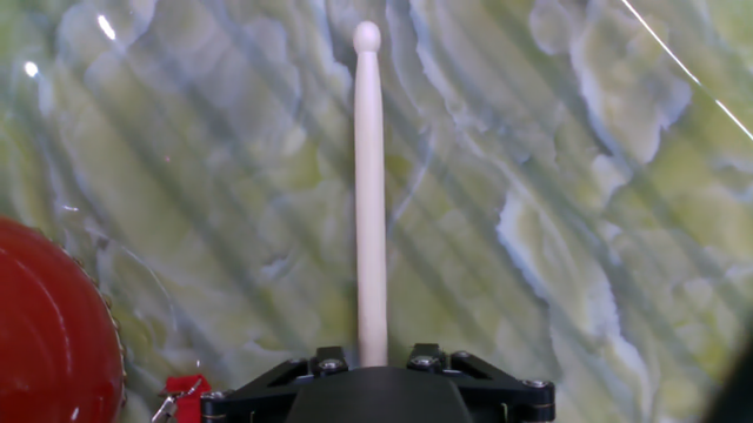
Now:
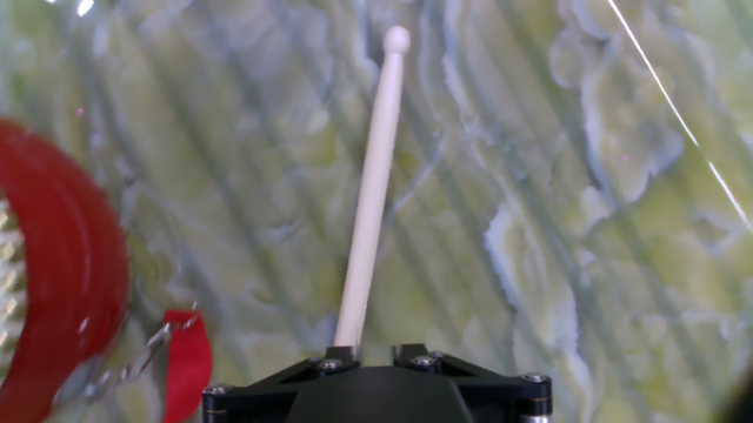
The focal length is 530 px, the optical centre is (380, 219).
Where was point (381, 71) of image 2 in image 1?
[356, 72]
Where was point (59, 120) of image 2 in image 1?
[15, 191]
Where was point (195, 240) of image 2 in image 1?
[186, 293]
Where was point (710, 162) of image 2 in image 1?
[721, 104]
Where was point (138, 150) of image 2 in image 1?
[106, 208]
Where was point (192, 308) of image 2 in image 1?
[195, 370]
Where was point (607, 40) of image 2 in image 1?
out of view
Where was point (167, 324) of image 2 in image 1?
[170, 393]
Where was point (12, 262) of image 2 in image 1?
out of view
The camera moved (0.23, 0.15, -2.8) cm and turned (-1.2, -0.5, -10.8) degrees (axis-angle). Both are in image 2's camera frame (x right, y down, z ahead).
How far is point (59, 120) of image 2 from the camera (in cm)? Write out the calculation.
Same point in image 1: (15, 191)
Lens distortion: small
Without the rotation = (15, 191) rotated by (1.2, 0.5, 10.8) degrees = (33, 113)
Disparity in x = 33 - 59 = -26 px
Pixels from centre = 33 - 380 = -347 px
Depth = (focal length * move right - pixels from centre * move ahead) / disparity = (530 * 0.23 - (-347) * (-2.8)) / (-26) = (121.9 - 971.6) / (-26) = -849.7 / (-26) = 32.7 cm
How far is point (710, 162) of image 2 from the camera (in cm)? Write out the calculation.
Same point in image 1: (721, 104)
Lens distortion: small
Without the rotation = (721, 104) rotated by (1.2, 0.5, 10.8) degrees = (746, 159)
Disparity in x = 746 - 710 = 36 px
Pixels from centre = 746 - 380 = 366 px
Depth = (focal length * move right - pixels from centre * move ahead) / disparity = (530 * 0.23 - 366 * (-2.8)) / 36 = (121.9 - (-1024.8)) / 36 = 1146.7 / 36 = 31.9 cm
